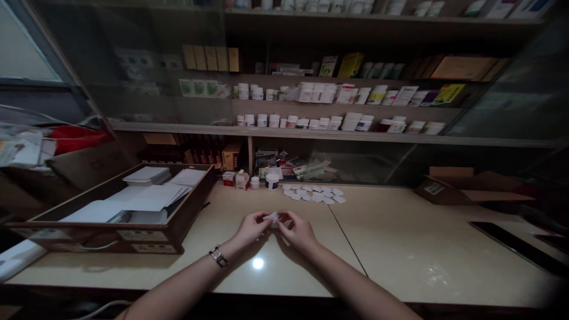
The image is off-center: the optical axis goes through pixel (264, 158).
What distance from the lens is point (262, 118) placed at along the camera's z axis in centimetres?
50.0

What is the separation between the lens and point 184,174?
53.3 cm

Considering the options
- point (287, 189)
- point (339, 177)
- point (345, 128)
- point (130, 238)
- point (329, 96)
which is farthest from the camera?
point (339, 177)

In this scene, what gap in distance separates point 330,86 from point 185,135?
2.163ft

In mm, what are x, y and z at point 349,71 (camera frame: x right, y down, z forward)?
(308, -418, 510)

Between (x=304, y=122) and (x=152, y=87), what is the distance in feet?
1.914

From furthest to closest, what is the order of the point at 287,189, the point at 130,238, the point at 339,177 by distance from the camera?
1. the point at 339,177
2. the point at 287,189
3. the point at 130,238

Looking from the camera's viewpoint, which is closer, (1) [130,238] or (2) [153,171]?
(1) [130,238]

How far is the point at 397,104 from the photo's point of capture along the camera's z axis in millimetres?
522

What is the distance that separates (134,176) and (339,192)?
0.783 m

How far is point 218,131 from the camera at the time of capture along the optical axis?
0.500 m

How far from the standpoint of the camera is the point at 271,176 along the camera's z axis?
0.554m

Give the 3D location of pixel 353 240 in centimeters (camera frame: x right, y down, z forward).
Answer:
(24.5, 30.1, 39.1)

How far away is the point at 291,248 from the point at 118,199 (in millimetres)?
520

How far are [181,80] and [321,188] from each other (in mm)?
766

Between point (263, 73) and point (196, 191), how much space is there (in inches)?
25.58

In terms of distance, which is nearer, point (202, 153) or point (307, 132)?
point (307, 132)

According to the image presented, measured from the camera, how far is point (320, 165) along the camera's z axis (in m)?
0.624

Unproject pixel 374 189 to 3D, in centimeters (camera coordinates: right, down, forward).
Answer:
(48.3, 17.9, 62.0)

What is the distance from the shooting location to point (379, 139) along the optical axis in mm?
500

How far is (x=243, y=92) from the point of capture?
1.626 feet

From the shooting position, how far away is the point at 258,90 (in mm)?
493

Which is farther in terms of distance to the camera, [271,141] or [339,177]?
[271,141]
